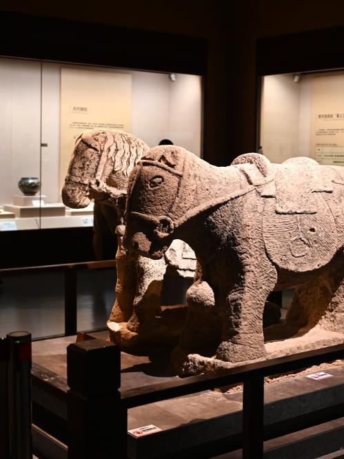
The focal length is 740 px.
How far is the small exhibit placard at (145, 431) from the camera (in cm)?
300.0
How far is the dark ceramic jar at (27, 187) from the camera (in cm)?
804.7
